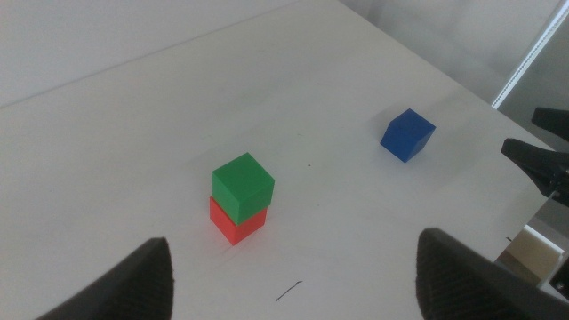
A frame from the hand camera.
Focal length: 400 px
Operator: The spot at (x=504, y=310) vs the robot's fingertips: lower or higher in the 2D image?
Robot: Lower
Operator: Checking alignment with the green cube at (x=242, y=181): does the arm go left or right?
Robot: Left
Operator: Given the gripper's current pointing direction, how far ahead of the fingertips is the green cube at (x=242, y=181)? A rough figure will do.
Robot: 30 cm
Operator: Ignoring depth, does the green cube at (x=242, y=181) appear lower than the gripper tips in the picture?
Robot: No
